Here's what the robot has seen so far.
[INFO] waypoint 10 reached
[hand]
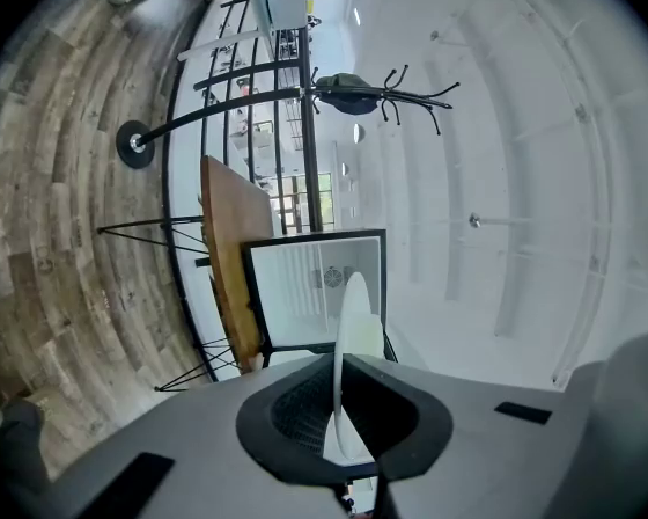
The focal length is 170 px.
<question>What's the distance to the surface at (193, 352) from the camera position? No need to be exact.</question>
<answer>1.5 meters.</answer>
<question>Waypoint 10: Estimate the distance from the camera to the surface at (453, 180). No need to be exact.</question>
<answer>3.4 meters.</answer>
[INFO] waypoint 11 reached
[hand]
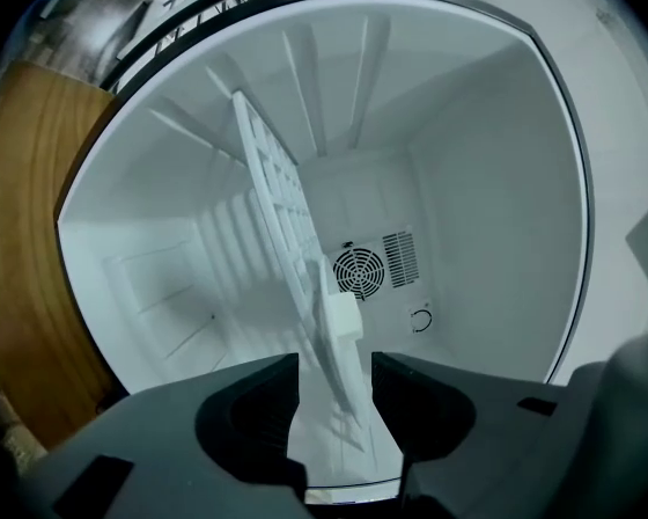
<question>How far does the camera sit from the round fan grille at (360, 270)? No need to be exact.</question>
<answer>0.3 meters.</answer>
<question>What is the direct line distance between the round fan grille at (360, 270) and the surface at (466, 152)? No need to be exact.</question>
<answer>0.2 meters.</answer>
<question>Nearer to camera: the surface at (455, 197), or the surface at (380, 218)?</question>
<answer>The surface at (455, 197).</answer>
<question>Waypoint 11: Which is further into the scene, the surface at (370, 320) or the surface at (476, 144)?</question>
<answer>The surface at (370, 320).</answer>
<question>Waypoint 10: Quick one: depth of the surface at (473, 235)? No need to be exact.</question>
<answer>3.1 meters.</answer>
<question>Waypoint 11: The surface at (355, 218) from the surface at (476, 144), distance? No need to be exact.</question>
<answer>0.2 meters.</answer>
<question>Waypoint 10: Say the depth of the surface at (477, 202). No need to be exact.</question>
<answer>2.9 meters.</answer>
